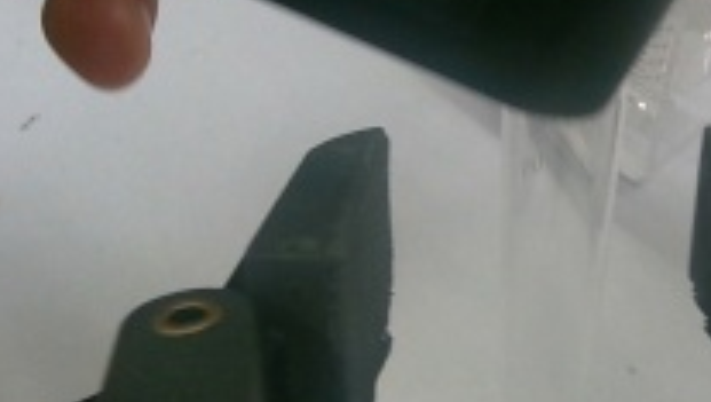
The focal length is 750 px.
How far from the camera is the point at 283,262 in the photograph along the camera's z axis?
0.259 ft

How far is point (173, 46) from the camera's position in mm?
329

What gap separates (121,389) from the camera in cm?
6.8

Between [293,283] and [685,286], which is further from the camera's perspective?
[685,286]

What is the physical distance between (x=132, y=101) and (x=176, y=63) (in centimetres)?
2.5

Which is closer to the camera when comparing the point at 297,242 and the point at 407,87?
the point at 297,242

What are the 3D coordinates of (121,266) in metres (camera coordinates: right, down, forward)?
(-0.071, 0.020, 0.250)

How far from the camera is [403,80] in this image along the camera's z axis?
0.296 meters

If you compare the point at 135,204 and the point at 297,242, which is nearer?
the point at 297,242

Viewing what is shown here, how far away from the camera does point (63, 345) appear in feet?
0.765

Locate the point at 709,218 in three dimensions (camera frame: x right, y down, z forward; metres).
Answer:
(0.048, 0.002, 0.094)

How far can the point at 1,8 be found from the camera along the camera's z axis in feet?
1.190

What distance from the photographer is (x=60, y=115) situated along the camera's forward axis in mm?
306

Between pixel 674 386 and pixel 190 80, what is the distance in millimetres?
215

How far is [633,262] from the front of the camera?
222 millimetres

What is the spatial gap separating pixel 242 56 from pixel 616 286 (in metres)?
0.182

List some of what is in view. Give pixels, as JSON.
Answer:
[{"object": "clear tube", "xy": [558, 283]}]

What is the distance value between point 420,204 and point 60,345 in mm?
115
